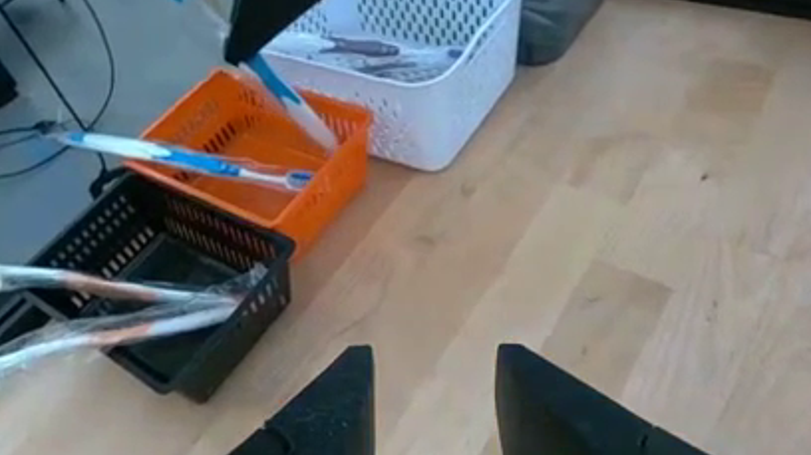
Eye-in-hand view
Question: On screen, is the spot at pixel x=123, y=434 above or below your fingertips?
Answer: below

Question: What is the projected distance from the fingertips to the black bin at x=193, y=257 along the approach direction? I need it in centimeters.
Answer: 32.8

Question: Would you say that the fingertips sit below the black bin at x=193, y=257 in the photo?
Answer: yes

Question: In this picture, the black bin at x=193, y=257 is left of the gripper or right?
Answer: left

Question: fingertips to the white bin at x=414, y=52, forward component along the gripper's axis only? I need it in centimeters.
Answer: 42.8

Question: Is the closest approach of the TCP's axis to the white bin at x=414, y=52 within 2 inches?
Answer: yes

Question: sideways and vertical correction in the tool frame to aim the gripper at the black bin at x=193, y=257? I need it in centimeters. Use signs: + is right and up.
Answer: -13.6, -10.1

